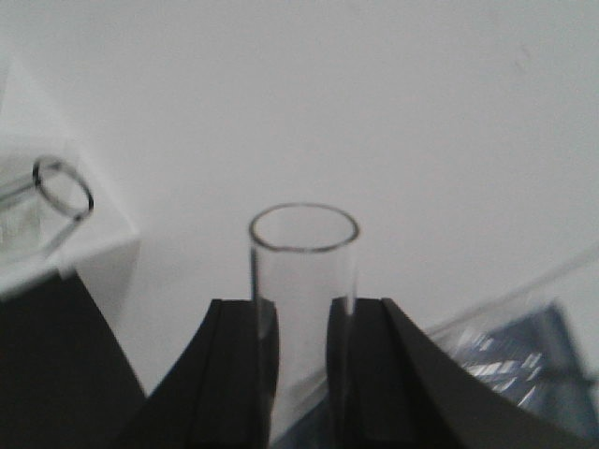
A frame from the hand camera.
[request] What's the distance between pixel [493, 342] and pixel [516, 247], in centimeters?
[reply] about 12.7 centimeters
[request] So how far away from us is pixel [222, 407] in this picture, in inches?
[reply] about 3.1 inches
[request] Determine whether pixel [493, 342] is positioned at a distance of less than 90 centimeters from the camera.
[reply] yes
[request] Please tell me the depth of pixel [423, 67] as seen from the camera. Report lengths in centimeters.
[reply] about 59.1 centimeters
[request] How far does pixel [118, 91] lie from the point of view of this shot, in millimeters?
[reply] about 622 millimeters
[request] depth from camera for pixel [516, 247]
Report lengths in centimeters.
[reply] about 61.1 centimeters
